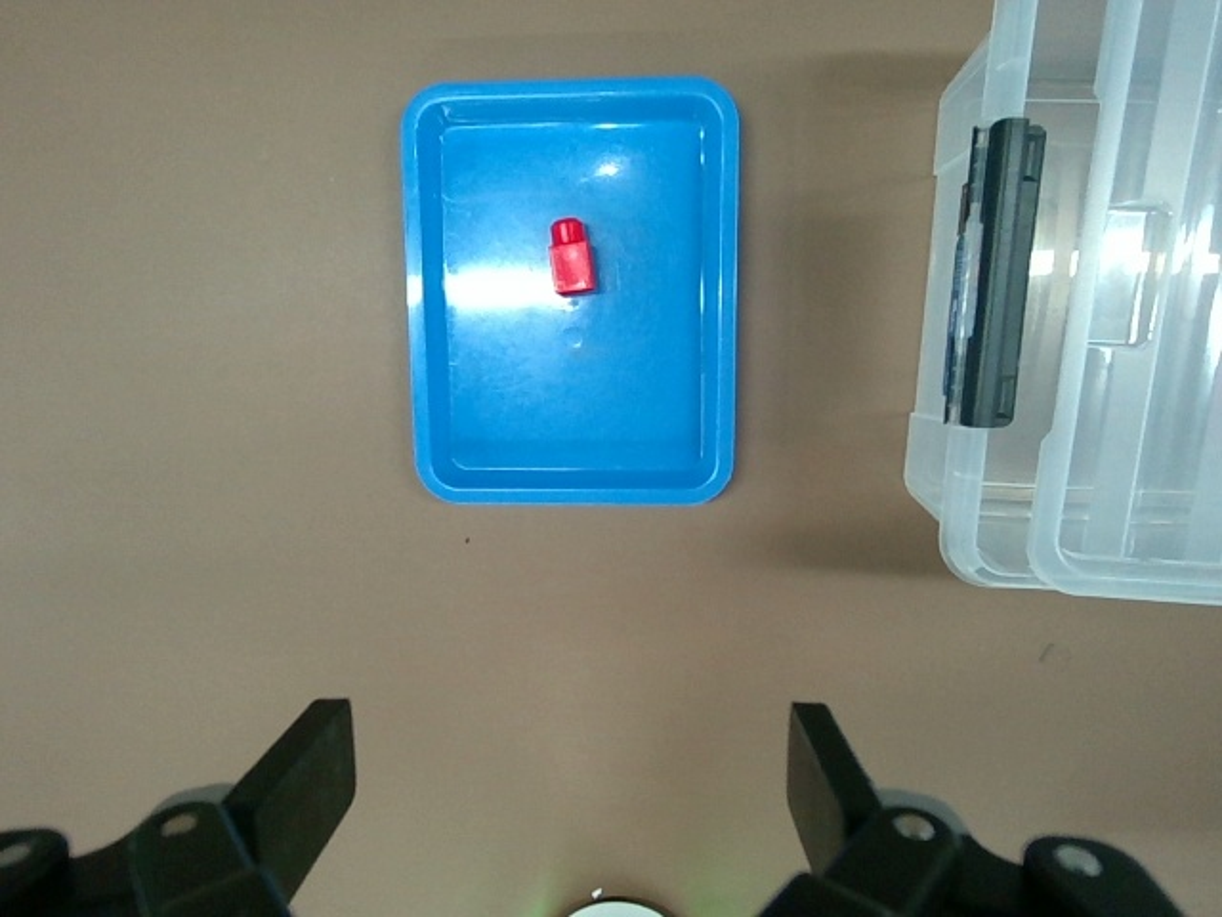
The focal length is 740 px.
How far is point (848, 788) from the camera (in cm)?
11.6
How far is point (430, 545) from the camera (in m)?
0.659
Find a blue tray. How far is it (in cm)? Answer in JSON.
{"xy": [548, 396], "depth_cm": 63.1}
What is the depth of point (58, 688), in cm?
70.0
